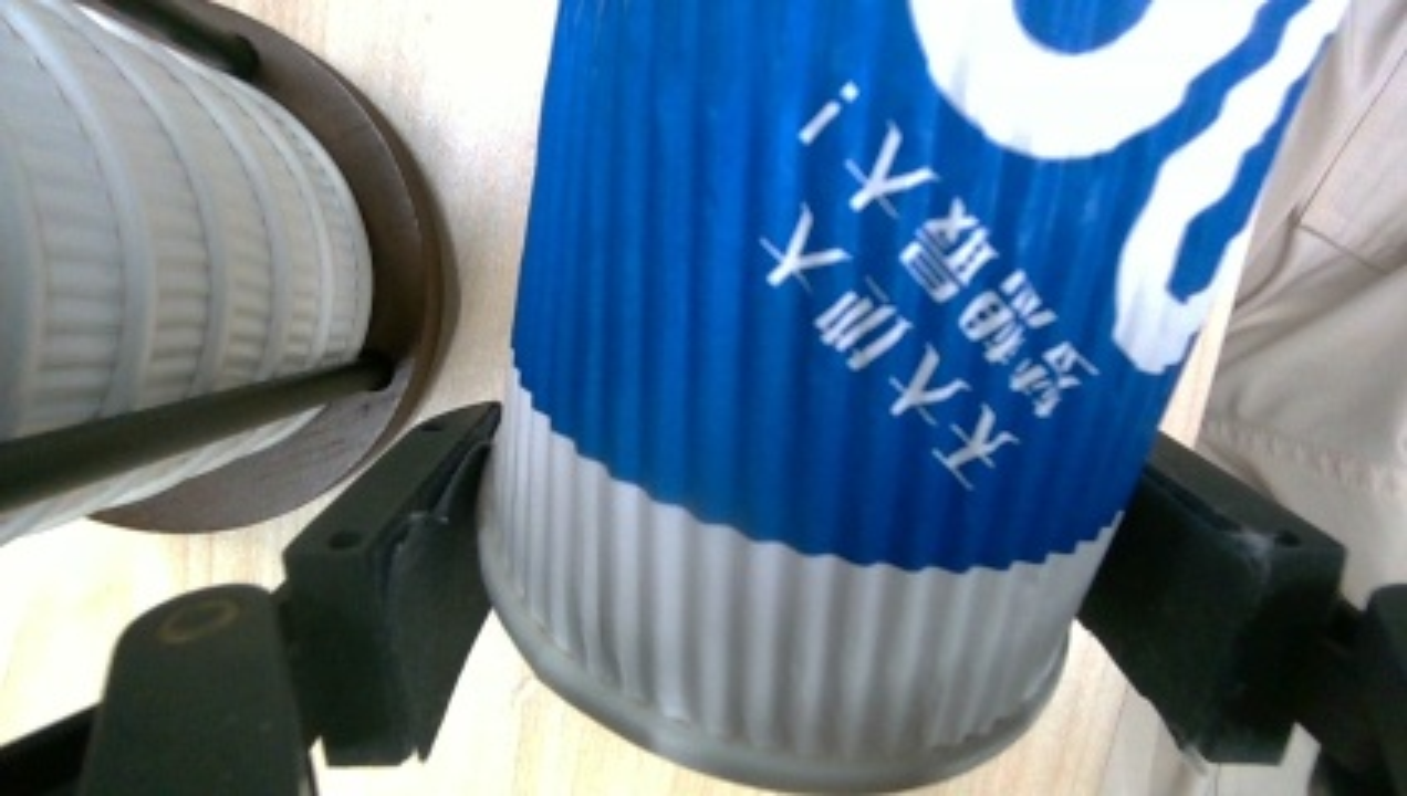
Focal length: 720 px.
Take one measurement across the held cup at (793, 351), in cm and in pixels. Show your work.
Actual size ≈ 4.9 cm
Edges: (519, 311), (1162, 405)
Apparent size = √((1162 − 519)² + (405 − 311)²) = 650 px
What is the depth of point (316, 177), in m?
0.13
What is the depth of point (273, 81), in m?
0.14
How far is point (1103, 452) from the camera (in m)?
0.05
